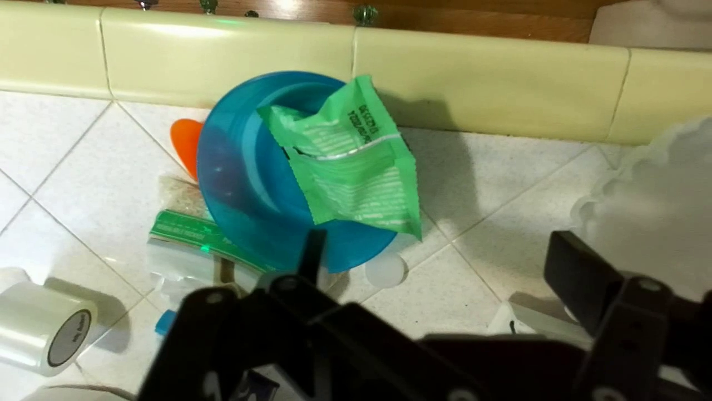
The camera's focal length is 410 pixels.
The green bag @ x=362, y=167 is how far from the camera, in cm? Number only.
20.9
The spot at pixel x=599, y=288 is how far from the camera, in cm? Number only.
12.7
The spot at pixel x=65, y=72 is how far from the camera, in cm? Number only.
26.2
